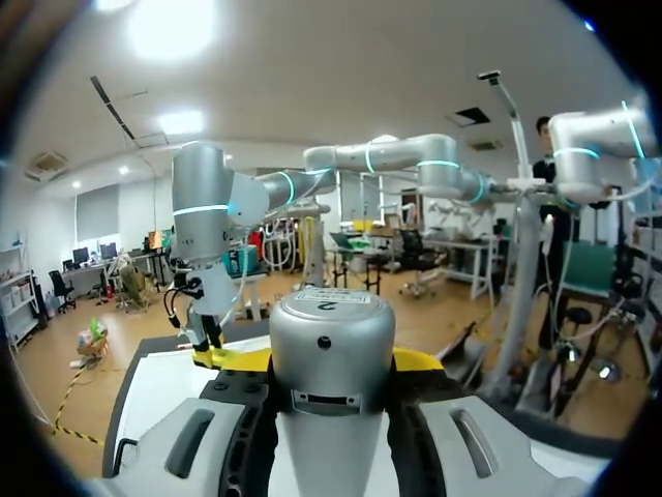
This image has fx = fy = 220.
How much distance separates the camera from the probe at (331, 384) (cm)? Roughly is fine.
Looks like 7 cm.
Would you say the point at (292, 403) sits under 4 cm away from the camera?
No.
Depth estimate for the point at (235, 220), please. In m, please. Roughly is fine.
The camera is 0.37 m from the point at (235, 220).
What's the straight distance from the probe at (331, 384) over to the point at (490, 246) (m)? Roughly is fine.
Just about 3.34 m.
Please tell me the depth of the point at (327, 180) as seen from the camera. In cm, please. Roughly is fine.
It's roughly 69 cm from the lens.
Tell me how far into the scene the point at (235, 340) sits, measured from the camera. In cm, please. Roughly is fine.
It's 54 cm away.
